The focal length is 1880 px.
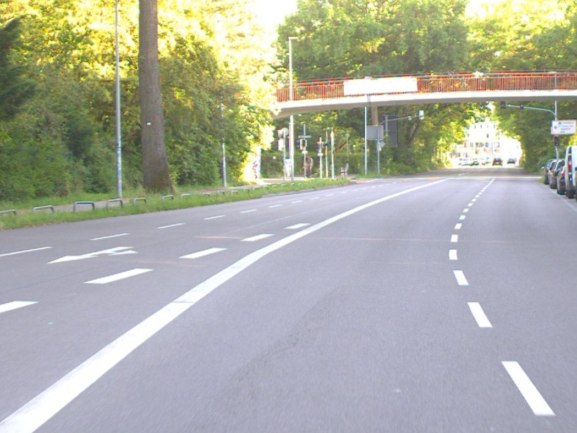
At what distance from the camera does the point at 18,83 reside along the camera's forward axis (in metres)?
50.0

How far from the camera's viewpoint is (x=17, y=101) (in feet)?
164

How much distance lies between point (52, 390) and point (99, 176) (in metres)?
58.9

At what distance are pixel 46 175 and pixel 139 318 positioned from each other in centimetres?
4473

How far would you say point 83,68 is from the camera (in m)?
61.9

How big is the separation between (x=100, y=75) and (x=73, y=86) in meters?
11.6

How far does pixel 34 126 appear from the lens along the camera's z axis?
197 ft

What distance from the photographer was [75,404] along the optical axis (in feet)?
38.5

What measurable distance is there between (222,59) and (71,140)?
1393 centimetres

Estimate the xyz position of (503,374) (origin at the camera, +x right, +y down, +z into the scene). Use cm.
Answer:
(154, 113, 1351)

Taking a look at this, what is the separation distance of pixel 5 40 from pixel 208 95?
27.6 metres

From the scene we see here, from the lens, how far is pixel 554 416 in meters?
11.3

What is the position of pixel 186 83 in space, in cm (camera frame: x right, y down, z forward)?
(-430, -557, 7952)

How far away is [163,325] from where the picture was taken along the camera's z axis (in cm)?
1720

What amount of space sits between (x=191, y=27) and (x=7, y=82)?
28.7m

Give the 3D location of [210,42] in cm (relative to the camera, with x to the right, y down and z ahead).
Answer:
(-321, -715, 7808)

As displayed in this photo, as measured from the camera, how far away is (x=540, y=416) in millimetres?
11266

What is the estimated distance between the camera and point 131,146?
75447 mm
